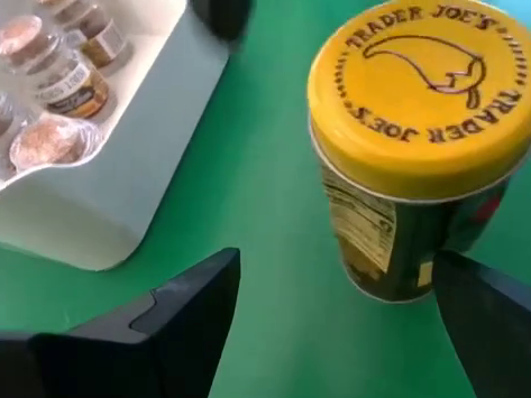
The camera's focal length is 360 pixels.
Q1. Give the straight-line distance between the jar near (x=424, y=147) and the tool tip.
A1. 5.5 centimetres.

